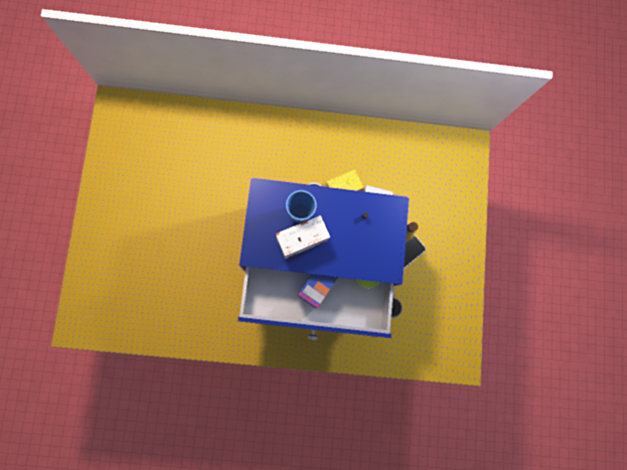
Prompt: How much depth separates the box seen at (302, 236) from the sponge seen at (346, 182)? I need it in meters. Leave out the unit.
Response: 0.44

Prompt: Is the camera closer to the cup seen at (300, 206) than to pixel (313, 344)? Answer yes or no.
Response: Yes.

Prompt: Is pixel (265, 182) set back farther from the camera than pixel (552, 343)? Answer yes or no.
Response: No.

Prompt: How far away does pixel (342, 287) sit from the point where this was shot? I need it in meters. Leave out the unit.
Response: 1.41

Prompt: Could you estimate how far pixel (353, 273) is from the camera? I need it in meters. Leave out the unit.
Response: 1.30

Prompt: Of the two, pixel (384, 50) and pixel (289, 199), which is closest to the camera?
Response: pixel (289, 199)

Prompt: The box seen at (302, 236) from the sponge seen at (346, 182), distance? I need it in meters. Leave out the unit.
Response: 0.50

